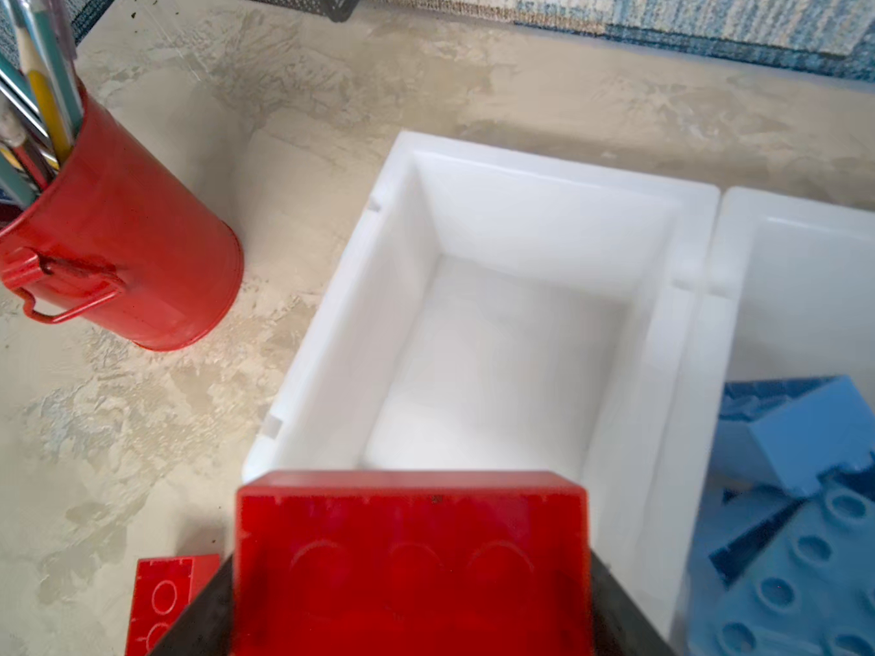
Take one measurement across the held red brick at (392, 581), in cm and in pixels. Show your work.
Real span ~ 5.5 cm
Endpoints: (233, 581), (589, 582)
Apparent span = sqrt((589 - 233)**2 + (582 - 581)**2) = 356 px
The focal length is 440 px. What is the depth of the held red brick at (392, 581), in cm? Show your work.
Distance = focal length * real span / apparent span = 440 * 5.5 / 356 = 6.8 cm
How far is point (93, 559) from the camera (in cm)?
23.8
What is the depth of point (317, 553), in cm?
6.8
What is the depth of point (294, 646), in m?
0.066
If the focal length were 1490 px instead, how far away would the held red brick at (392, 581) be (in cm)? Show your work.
Distance = focal length * real span / apparent span = 1490 * 5.5 / 356 = 23.0 cm
